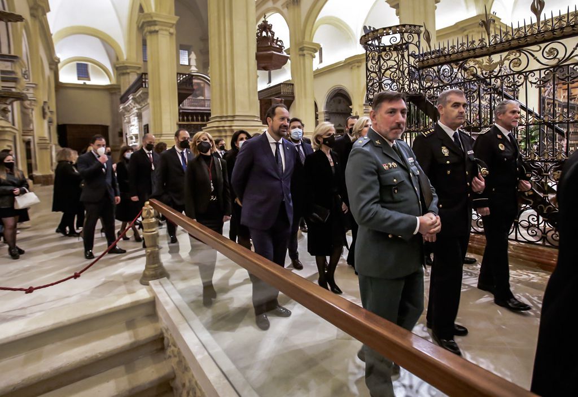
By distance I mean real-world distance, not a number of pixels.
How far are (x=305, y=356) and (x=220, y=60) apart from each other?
6544mm

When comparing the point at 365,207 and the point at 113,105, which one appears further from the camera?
the point at 113,105

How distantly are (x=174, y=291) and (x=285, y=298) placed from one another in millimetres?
2247

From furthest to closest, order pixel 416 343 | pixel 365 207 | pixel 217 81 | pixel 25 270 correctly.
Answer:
pixel 217 81
pixel 25 270
pixel 365 207
pixel 416 343

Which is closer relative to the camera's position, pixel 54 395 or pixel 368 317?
pixel 368 317

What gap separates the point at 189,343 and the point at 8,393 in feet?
4.48

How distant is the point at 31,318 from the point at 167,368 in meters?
1.24

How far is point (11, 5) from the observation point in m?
9.61

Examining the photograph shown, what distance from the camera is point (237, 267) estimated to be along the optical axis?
2334 millimetres

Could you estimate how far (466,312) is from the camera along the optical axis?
320cm

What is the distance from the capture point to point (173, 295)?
3711 millimetres

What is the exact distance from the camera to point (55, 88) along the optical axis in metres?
26.0

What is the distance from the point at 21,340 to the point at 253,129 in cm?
499

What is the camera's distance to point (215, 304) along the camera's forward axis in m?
2.81

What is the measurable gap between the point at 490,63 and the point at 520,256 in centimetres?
228

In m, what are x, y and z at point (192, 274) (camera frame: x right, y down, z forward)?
(-0.85, 0.67, 3.38)

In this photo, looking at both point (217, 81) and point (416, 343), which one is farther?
point (217, 81)

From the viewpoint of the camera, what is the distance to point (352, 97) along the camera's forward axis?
19.0m

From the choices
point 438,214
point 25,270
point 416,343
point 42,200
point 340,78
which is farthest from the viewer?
point 340,78

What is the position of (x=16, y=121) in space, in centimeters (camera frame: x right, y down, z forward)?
(-767, -217, 1089)

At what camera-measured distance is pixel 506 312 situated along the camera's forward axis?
3.17 m

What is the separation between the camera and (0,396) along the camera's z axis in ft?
9.29

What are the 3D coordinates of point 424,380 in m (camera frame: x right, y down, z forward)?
(0.39, 0.52, 1.11)
